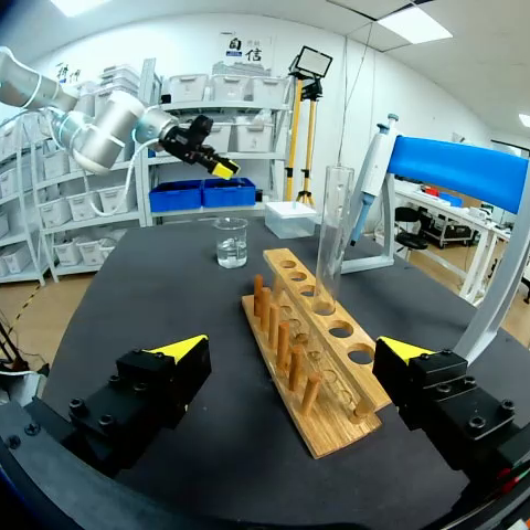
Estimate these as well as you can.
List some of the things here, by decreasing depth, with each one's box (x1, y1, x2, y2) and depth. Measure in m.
black office chair: [395, 206, 428, 261], 1.900 m
blue plastic bin: [203, 178, 256, 208], 1.692 m
white storage bin: [235, 123, 274, 152], 1.566 m
blue plastic bin: [149, 180, 203, 213], 1.543 m
white storage bin: [252, 77, 289, 105], 1.480 m
white storage bin: [98, 184, 136, 214], 1.384 m
white storage bin: [211, 75, 250, 102], 1.375 m
white storage bin: [167, 74, 208, 103], 1.224 m
white storage bin: [265, 202, 316, 239], 0.568 m
glass beaker: [213, 218, 248, 268], 0.402 m
wooden test tube rack: [242, 248, 390, 458], 0.190 m

